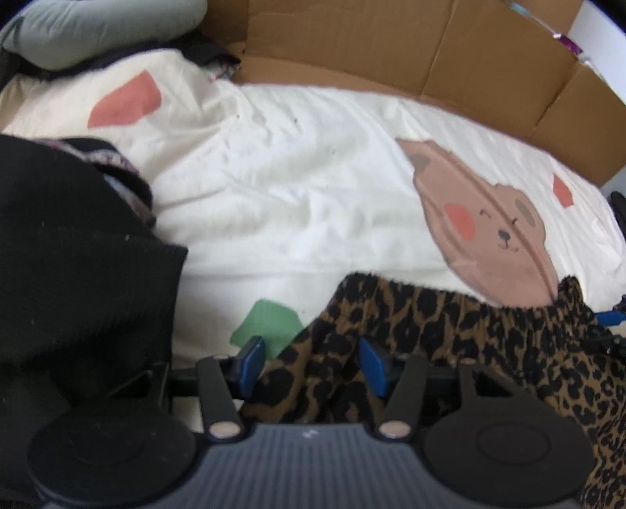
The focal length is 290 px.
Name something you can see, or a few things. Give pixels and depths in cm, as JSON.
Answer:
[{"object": "bed sheet", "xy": [297, 183], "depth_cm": 21.0}]

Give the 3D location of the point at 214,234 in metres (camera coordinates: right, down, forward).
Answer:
(-0.062, -0.024, 0.178)

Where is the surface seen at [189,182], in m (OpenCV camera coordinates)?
(-0.089, -0.064, 0.191)

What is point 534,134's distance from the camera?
0.333 meters

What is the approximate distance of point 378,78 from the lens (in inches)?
15.24

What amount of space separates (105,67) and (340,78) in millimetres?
330

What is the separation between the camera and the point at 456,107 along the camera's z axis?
0.372m

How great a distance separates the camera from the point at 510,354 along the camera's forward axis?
162 millimetres

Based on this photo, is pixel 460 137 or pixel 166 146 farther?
pixel 460 137

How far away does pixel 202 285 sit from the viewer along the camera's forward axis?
164mm

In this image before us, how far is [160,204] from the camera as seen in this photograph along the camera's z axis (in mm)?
177

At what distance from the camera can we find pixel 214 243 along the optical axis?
17.6 centimetres

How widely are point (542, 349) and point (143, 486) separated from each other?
238mm

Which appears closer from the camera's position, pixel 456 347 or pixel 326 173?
pixel 456 347

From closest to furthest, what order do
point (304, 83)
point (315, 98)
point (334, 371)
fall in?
1. point (334, 371)
2. point (315, 98)
3. point (304, 83)

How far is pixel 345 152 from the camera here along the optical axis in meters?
0.233

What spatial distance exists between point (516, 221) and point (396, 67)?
30.4 cm

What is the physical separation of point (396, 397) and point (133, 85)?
11.31 inches
